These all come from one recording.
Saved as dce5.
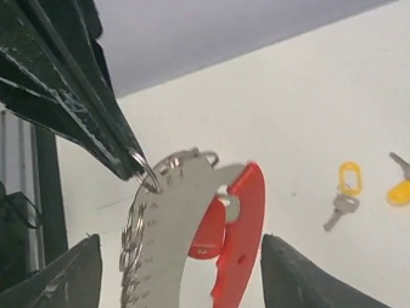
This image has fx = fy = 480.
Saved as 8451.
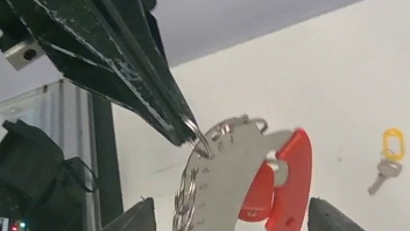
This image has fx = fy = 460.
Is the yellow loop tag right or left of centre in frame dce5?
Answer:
right
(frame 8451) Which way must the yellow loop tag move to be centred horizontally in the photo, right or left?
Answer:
left
